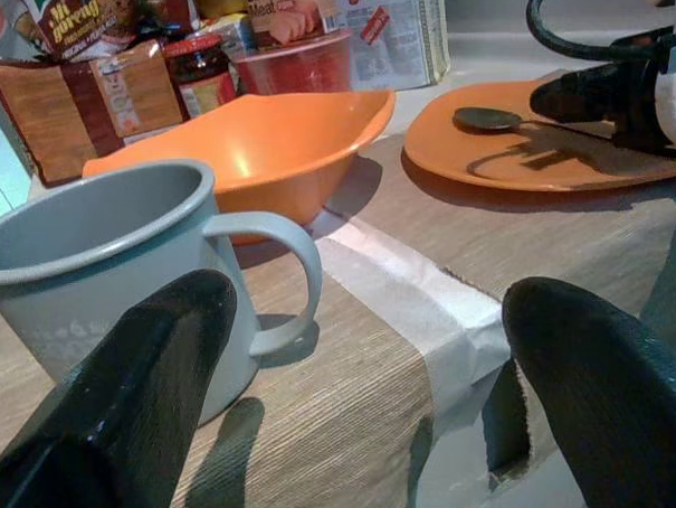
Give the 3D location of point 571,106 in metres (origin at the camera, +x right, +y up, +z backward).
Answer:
(0.143, 0.090, -0.276)

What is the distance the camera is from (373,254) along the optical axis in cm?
24.6

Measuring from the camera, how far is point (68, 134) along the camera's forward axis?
1.529ft

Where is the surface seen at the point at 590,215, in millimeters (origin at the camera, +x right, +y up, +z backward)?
(132, 20, -235)

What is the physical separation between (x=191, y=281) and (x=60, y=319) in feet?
0.199

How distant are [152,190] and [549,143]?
252 mm

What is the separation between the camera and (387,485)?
0.193m

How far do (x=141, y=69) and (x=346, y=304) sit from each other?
0.388m

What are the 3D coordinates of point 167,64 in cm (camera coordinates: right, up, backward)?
(-17.5, 19.5, -46.4)

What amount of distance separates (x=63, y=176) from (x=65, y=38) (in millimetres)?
137

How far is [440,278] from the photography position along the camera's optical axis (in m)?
0.218

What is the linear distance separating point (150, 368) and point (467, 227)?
21.3 centimetres

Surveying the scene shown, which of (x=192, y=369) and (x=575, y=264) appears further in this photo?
(x=575, y=264)

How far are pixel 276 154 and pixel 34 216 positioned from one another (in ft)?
0.659

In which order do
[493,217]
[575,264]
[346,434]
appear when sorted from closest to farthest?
[346,434], [575,264], [493,217]

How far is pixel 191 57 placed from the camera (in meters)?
0.445

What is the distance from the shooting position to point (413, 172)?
1.067 feet

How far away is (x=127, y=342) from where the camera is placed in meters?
0.066

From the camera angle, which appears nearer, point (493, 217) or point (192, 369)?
point (192, 369)

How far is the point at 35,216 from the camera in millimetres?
172

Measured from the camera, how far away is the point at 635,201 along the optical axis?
0.237 meters

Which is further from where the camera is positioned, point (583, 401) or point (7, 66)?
point (7, 66)

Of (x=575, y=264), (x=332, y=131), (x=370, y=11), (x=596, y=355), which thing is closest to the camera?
(x=596, y=355)
